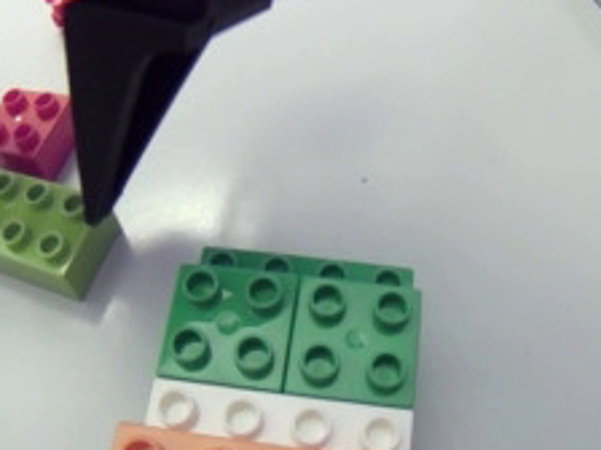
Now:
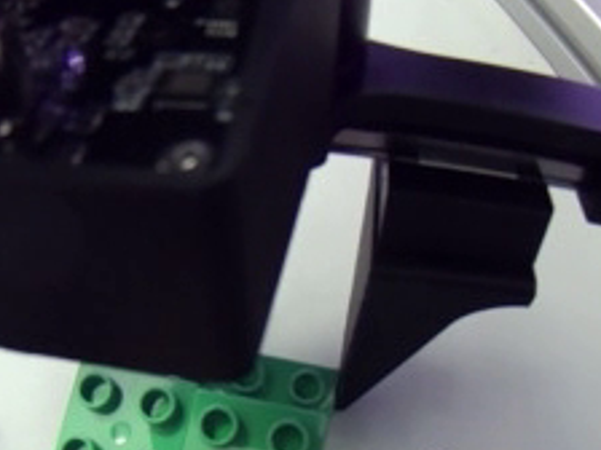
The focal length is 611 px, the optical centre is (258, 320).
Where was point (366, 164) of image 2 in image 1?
[463, 59]
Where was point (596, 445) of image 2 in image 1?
out of view
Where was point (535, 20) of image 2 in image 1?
out of view
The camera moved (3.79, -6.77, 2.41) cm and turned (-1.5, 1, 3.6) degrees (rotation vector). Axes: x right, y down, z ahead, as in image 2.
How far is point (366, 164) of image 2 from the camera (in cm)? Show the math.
In image 1: (463, 59)
Lens distortion: too large to triangulate
Depth: about 20.6 cm
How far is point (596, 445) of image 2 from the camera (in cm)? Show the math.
In image 1: out of view, so can't triangulate
Depth: about 16.4 cm
